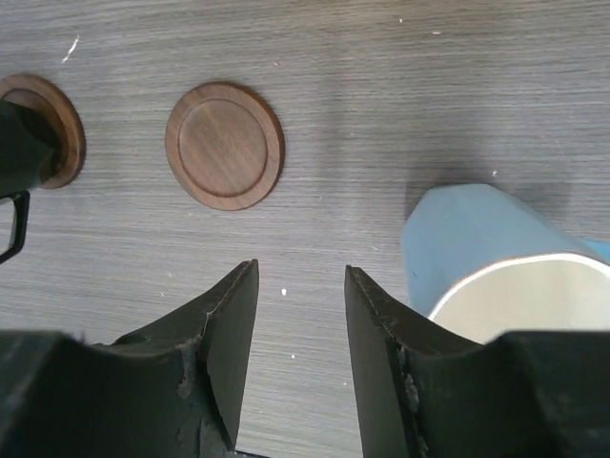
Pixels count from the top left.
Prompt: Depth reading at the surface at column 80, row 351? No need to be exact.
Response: 4 cm

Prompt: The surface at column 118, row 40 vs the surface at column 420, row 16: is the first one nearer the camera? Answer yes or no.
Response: no

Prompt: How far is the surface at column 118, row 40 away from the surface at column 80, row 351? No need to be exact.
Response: 29 cm

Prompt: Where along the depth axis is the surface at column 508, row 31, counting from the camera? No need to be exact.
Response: 21 cm

